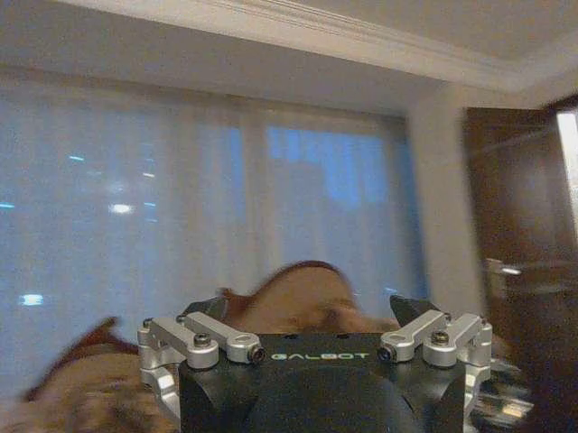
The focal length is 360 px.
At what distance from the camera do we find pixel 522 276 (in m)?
2.292

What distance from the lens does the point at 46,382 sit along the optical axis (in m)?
1.516

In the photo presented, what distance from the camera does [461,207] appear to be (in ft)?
8.102

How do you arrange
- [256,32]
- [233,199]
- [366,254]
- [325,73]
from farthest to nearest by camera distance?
[366,254], [233,199], [325,73], [256,32]

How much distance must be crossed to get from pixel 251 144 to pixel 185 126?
52.1 cm

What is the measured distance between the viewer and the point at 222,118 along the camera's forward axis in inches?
106.95

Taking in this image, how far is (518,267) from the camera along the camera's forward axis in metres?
2.296

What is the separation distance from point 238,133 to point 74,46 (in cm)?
120.1

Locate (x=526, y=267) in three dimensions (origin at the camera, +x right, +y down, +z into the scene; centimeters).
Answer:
(155.1, 30.4, 231.3)

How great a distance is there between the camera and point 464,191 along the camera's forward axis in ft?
7.990

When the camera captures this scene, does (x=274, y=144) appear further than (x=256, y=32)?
Yes

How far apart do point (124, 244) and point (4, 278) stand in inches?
25.72

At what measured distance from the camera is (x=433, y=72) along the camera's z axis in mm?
2413

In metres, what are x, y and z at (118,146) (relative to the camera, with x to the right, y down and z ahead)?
(-1.152, -0.502, 2.378)

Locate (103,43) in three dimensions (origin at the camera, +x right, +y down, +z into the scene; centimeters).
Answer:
(-97.4, -92.6, 183.8)

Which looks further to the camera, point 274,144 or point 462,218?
point 274,144

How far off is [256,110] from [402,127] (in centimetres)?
153.0

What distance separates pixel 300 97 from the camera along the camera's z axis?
2658mm

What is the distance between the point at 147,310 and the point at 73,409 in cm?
101.4

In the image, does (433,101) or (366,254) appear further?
(366,254)

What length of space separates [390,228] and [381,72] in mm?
1467

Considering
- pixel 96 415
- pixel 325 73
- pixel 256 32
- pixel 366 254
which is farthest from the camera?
pixel 366 254

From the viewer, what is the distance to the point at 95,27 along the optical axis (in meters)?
1.697
